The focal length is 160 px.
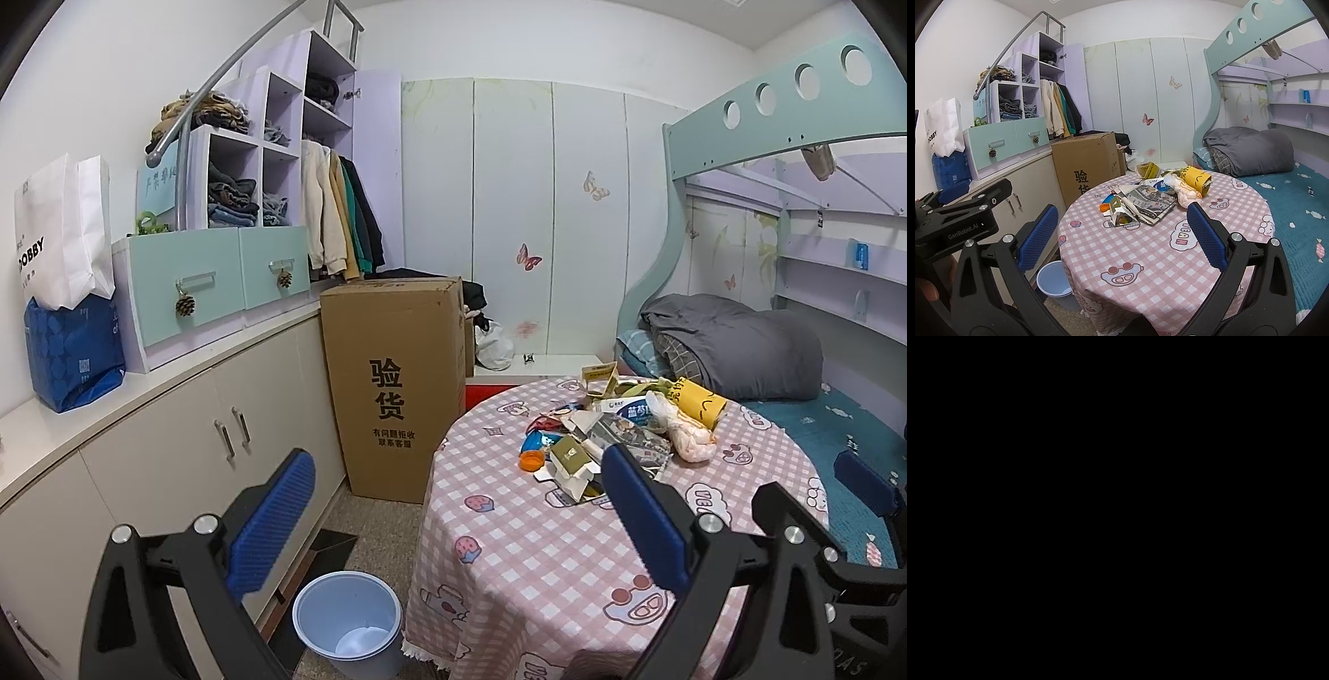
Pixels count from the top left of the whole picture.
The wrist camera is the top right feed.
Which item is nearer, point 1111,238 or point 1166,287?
point 1166,287

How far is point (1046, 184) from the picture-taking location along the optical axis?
1089 millimetres

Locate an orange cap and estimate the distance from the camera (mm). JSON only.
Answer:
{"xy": [1104, 207], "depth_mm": 422}

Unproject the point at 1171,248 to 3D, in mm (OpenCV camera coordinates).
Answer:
(88, 163, 251)

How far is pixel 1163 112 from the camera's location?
1627mm

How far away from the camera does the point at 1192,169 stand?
431 mm

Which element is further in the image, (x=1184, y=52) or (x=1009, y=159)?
(x=1184, y=52)

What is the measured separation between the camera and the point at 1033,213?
2.959 feet

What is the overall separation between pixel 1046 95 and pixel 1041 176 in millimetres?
706

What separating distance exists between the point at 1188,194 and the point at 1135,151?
4.322 ft

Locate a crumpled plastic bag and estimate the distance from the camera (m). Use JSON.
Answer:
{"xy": [1184, 191], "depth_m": 0.368}

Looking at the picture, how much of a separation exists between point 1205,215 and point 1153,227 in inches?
10.11

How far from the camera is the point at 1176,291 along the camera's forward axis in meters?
0.16

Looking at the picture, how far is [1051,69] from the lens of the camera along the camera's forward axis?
4.522 feet

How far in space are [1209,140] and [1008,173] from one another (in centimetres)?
168.9

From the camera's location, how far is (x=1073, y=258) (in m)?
0.25

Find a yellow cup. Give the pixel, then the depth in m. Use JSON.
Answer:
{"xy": [1196, 179], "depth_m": 0.396}

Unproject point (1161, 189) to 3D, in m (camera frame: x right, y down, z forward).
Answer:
(0.116, 0.091, 0.463)

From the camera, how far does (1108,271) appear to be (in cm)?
21.5

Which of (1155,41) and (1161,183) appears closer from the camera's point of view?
(1161,183)

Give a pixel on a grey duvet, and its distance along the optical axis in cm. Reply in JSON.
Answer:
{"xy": [1248, 152], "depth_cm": 94.1}

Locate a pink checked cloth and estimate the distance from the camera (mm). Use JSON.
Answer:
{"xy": [1148, 258], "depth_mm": 236}
